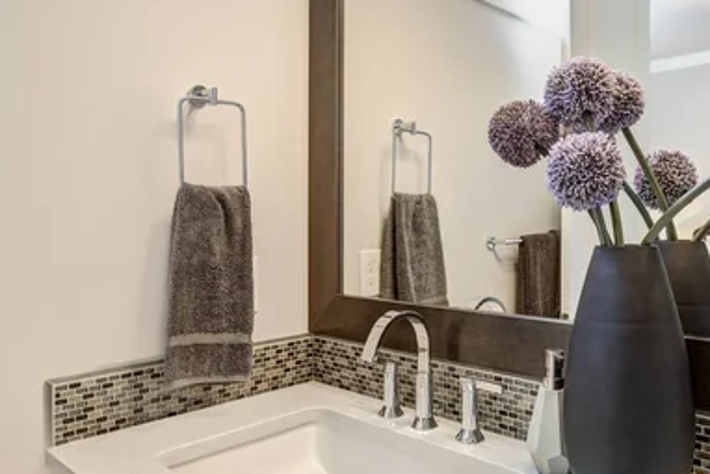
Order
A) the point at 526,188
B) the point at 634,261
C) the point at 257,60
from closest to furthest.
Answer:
the point at 634,261 < the point at 526,188 < the point at 257,60

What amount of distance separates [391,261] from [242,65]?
0.52 meters

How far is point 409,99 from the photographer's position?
130cm

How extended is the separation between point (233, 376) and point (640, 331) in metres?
0.74

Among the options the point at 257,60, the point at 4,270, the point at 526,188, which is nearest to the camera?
the point at 4,270

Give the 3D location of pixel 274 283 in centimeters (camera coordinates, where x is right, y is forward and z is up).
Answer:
(-18, 130, -10)

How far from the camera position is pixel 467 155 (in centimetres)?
119

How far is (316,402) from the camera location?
1.20 metres

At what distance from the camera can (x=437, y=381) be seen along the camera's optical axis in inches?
43.7

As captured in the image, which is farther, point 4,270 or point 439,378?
point 439,378

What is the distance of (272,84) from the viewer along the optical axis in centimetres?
131

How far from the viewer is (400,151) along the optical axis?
131 centimetres

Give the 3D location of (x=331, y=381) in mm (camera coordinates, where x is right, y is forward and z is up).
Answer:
(-54, 1325, -332)

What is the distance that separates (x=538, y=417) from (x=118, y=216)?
0.78 meters

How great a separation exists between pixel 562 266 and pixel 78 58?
901 mm

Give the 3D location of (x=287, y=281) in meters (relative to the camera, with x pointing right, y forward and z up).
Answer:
(-0.15, 1.33, -0.10)

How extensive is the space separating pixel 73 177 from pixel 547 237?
829 millimetres

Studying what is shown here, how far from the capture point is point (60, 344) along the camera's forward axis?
0.98 m

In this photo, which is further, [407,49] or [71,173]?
[407,49]

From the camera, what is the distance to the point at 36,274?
0.95 metres

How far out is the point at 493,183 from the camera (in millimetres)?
1140

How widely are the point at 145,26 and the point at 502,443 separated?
971 millimetres
